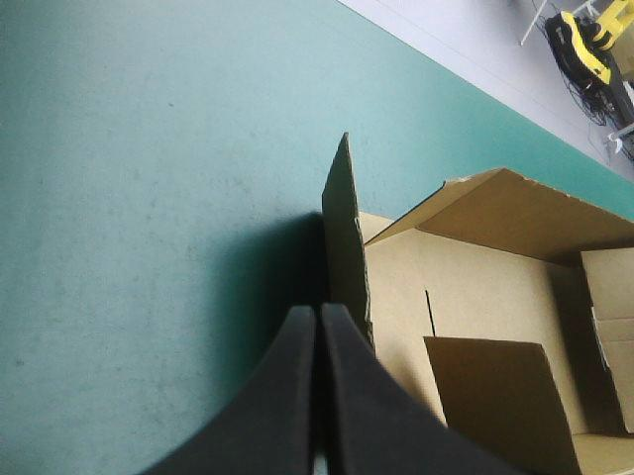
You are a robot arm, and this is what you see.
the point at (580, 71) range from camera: 319 centimeters
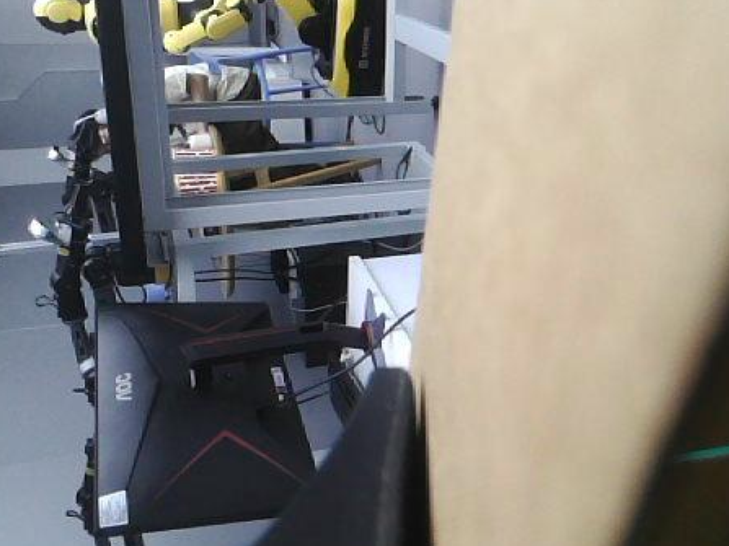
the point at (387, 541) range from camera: 8 centimeters
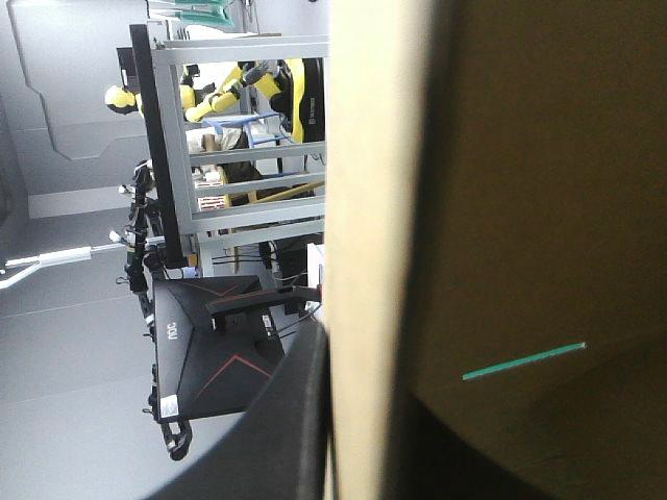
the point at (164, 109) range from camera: 167 centimeters
